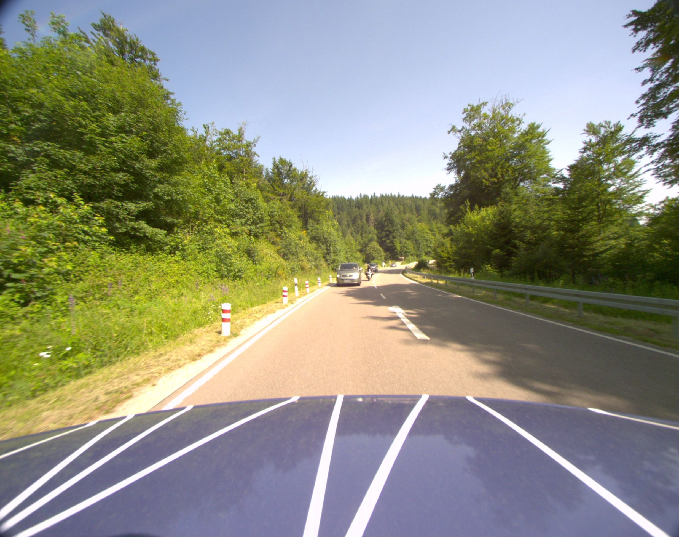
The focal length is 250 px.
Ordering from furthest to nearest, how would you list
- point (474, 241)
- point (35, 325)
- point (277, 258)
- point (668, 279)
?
point (474, 241) → point (277, 258) → point (668, 279) → point (35, 325)

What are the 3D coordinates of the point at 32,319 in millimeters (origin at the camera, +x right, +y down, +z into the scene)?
(-5959, 988, 4898)

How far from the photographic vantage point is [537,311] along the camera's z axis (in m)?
8.29

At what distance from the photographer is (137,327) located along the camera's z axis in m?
5.96

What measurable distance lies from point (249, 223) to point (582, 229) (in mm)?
24964

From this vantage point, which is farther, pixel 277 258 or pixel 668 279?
pixel 277 258

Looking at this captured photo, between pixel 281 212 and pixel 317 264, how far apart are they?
8216mm

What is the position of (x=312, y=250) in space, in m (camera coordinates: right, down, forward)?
(-3.70, -2.39, 34.73)

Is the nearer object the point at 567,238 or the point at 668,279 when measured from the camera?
the point at 668,279

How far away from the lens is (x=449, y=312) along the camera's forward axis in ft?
29.0

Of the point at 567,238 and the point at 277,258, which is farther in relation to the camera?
the point at 277,258

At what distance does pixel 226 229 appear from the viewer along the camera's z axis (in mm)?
21266

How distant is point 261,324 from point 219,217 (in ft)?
61.1

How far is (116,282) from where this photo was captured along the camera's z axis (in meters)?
8.11

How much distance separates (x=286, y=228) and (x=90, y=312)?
2436cm

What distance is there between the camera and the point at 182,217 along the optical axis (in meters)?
17.2

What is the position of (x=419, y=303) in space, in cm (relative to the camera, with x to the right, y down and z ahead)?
(351, 154, 1103)

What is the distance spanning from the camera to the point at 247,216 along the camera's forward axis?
24.0m

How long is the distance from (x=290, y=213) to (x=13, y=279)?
1106 inches

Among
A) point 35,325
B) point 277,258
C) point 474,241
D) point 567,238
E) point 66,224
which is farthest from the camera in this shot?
point 474,241

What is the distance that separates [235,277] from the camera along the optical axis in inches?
549

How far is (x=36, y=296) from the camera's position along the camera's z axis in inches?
213

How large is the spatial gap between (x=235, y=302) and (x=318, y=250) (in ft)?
98.1
